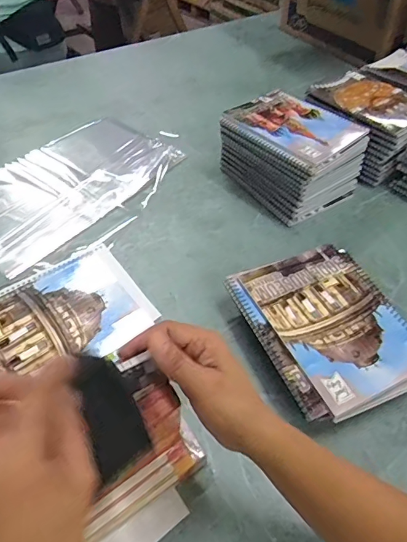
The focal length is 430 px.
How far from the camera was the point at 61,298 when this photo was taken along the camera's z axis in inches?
20.36

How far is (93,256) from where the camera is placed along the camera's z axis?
1.832ft

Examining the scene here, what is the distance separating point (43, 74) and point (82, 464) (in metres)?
1.093

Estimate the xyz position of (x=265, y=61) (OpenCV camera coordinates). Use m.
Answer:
(0.187, -0.629, 1.210)

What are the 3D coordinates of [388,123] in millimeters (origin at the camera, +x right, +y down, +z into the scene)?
(315, -251, 700)

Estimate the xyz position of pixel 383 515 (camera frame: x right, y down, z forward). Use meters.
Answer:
(0.132, 0.176, 0.344)

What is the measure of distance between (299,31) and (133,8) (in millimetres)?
1602

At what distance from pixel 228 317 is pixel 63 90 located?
30.22 inches

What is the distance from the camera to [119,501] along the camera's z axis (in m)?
0.419

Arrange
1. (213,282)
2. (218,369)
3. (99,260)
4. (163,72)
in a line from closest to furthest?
(218,369) < (99,260) < (213,282) < (163,72)

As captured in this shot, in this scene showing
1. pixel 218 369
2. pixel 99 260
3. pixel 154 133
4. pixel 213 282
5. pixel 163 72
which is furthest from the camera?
pixel 163 72

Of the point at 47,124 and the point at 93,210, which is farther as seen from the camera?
the point at 47,124

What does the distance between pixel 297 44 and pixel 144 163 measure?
2.960 feet

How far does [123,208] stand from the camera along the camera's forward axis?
71.6 cm

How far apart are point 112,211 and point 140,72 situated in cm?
58.7

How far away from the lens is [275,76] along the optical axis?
3.849ft

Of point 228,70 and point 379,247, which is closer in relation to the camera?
point 379,247

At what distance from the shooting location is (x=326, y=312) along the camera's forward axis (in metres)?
0.530

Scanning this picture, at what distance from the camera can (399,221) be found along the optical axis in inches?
28.41

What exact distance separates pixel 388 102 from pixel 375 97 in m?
0.027

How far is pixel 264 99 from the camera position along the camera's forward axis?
29.62 inches

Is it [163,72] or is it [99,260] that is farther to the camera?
[163,72]

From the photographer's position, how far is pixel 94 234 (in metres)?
0.677
